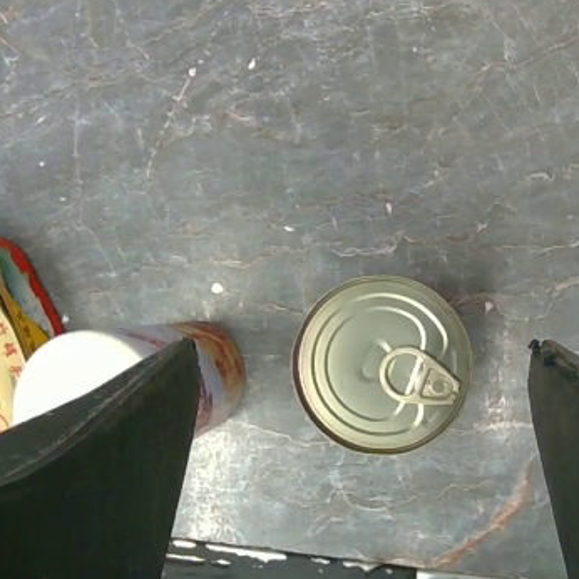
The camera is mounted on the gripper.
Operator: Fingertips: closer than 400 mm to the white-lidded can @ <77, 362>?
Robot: Yes.
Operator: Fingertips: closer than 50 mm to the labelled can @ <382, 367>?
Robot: No.
